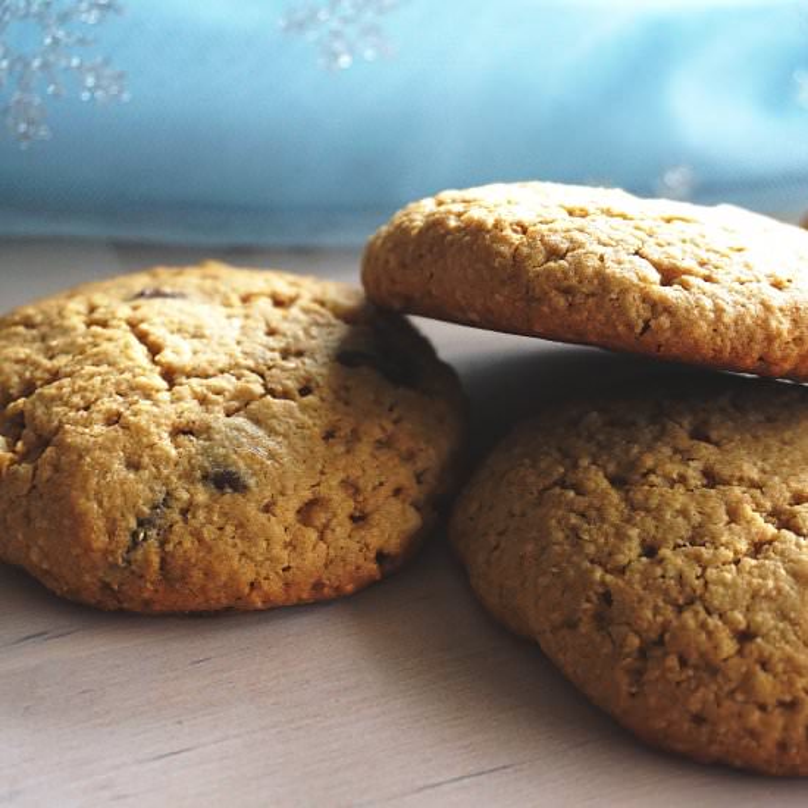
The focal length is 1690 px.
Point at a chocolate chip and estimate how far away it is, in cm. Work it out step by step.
Position in the image: (381, 365)
Opposite edges: (338, 353), (415, 375)
Size in pixels = sqrt((415 - 338)^2 + (375 - 353)^2) = 80 px
Physical size ≈ 1.2 cm
Depth = focal length * physical size / size in pixels = 1690 * 1.2 / 80 = 25.4 cm
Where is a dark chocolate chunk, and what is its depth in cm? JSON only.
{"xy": [147, 528], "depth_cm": 21.9}
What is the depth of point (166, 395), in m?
0.230
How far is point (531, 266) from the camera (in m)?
0.212
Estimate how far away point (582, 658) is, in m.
0.208
